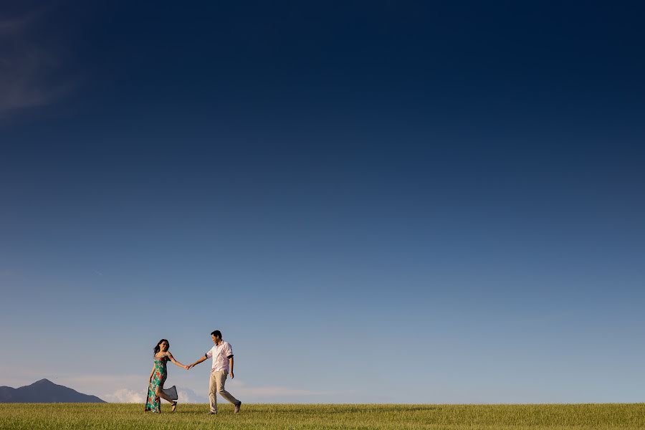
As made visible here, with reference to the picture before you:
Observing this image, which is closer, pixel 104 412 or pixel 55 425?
pixel 55 425

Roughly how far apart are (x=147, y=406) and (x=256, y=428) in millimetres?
11302

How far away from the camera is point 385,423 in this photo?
23062 millimetres

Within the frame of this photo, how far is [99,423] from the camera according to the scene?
61.3 ft

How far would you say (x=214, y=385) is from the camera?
2528 centimetres

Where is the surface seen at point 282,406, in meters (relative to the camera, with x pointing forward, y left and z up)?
(32.09, 2.14, -10.32)

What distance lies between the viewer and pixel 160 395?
26859 millimetres

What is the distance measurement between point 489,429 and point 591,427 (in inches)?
260

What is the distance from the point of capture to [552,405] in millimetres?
33062

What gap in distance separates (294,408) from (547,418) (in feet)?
41.3

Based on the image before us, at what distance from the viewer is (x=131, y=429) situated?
17.0 m

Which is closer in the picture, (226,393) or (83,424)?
(83,424)

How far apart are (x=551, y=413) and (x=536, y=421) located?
2767mm

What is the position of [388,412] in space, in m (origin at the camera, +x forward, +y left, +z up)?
(28.89, -3.21, -9.57)

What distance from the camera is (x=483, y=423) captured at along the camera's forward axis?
26.0 metres

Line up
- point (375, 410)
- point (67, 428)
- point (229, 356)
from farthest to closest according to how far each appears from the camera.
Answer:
point (375, 410), point (229, 356), point (67, 428)

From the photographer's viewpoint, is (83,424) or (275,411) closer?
(83,424)

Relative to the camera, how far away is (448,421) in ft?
87.9

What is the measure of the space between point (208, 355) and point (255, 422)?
5780 mm

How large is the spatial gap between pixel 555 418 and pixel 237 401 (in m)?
15.4

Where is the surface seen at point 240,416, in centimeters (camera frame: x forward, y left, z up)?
(2409, 332, -816)

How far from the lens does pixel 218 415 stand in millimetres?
24609

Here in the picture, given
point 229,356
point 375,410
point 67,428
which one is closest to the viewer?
point 67,428
